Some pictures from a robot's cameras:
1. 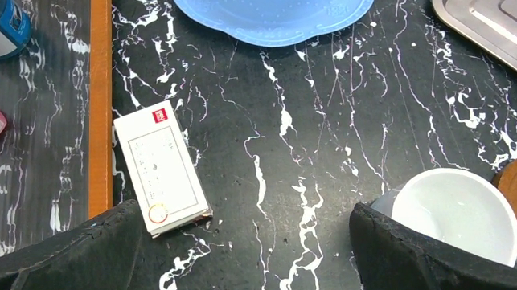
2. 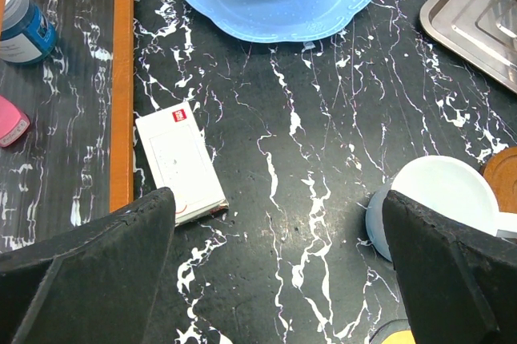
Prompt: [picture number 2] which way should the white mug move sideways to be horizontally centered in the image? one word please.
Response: Left.

